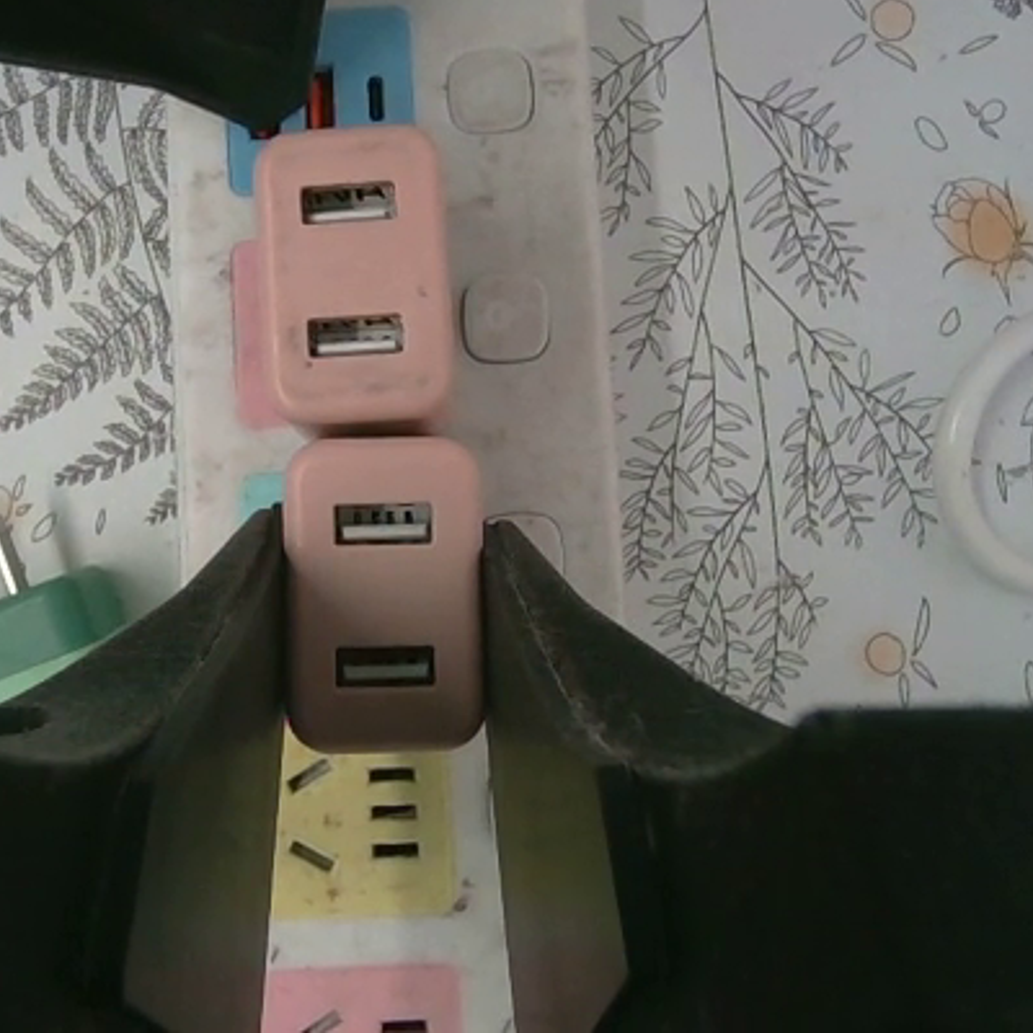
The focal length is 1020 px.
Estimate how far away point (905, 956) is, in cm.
3.0
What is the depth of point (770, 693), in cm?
20.6
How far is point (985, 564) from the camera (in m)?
0.200
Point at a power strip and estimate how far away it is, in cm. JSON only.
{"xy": [538, 182], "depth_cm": 18.3}
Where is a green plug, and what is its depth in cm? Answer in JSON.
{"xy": [11, 631], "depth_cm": 18.5}
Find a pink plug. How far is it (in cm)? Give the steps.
Location: (383, 603)
Opposite edges: (383, 437), (383, 750)
Size in pixels = 750 - 437 = 313 px
Real size ≈ 4.0 cm
Depth = focal length · real size / size in pixels = 1020 · 4.0 / 313 = 13.0 cm
